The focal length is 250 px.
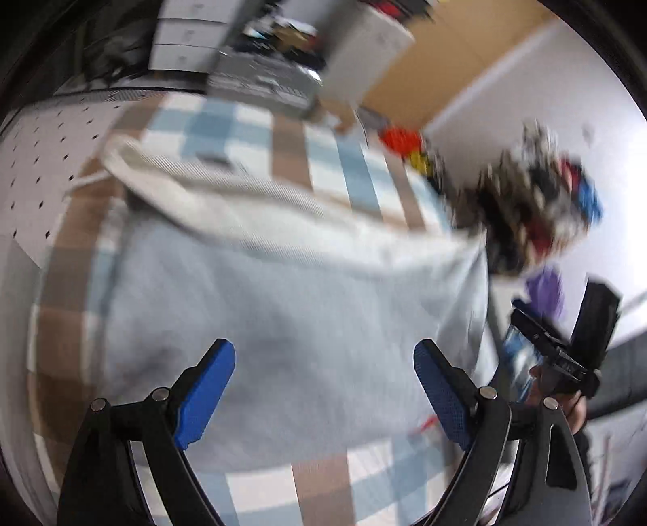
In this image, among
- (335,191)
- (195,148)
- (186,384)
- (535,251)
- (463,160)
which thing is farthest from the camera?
(463,160)

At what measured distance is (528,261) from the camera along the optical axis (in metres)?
0.848

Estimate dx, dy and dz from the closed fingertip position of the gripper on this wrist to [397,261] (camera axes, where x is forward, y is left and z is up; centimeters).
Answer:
(17.1, -9.2, 5.3)

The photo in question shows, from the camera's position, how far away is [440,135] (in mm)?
1438

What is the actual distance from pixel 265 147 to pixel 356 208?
0.486ft

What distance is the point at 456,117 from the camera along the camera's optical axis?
4.228 feet

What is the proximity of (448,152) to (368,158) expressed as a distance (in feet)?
4.611

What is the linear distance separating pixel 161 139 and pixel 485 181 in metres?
1.361

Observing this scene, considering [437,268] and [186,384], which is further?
[437,268]

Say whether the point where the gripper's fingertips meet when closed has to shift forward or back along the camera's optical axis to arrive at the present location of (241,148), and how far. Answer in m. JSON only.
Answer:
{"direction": "forward", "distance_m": 0.136}

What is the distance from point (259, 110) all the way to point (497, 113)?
155.1 cm

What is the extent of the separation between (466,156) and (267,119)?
1.477m

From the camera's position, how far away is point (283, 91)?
86.9cm

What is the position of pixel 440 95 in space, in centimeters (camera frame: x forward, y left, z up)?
(122.9, -79.7, 122.9)

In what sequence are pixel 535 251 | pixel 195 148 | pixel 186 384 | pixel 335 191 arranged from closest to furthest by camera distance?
pixel 186 384
pixel 195 148
pixel 335 191
pixel 535 251

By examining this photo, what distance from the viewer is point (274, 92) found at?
0.862 meters

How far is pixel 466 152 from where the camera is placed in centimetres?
126.6

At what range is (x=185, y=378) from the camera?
7.5 centimetres

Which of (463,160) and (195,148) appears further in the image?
(463,160)

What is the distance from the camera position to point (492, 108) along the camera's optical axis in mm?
1026

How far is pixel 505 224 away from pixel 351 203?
42.92 inches

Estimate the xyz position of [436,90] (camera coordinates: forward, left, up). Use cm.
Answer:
(119.7, -75.4, 123.8)

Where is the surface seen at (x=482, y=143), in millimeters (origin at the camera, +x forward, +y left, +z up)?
(1152, -979, 824)

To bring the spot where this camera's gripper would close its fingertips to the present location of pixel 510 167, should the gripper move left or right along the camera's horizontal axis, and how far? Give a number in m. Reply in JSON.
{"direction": "right", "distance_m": 0.914}

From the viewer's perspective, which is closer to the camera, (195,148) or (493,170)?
(195,148)

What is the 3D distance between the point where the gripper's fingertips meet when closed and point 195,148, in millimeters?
255

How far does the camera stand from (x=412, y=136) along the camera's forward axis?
1421 mm
